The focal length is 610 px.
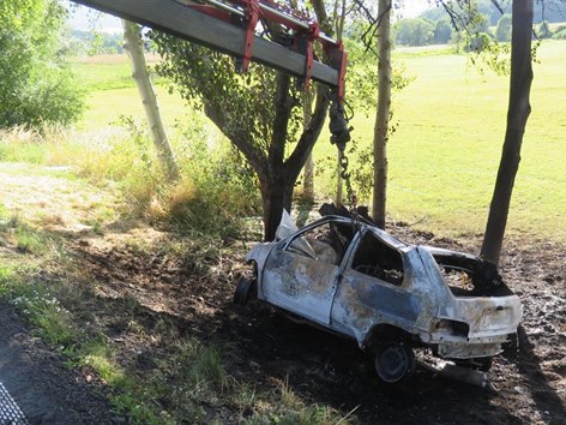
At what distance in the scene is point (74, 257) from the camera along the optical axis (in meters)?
8.84

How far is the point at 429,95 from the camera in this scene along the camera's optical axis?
44702mm

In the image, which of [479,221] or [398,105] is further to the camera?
[398,105]

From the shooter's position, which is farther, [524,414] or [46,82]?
[46,82]

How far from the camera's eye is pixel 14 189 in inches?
513

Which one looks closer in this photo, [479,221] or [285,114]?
[285,114]

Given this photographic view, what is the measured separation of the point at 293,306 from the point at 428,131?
25.3 meters

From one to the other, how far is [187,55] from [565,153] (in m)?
19.3

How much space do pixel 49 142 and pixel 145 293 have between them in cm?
1332

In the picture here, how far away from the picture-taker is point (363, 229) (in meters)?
7.08

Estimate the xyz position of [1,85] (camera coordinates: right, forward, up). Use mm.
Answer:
(-10476, 23395, 4719)

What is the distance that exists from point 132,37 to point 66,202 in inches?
158

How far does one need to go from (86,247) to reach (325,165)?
7770 mm

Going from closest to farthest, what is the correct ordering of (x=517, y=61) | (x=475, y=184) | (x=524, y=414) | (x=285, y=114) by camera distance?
(x=524, y=414) → (x=517, y=61) → (x=285, y=114) → (x=475, y=184)

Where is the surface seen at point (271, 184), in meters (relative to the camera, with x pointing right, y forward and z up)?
(-0.20, 10.95, 0.50)

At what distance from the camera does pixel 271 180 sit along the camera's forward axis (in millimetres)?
10941

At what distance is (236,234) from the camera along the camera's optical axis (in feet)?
40.0

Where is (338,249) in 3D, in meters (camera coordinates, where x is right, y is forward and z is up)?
(0.73, 8.06, -0.48)

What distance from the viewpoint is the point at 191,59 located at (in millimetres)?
10200

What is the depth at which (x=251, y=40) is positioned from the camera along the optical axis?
18.0ft

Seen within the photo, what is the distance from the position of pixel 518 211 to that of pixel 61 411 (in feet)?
45.3

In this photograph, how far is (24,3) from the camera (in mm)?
15278

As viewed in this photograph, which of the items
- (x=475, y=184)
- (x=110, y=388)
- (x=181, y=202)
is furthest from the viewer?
(x=475, y=184)
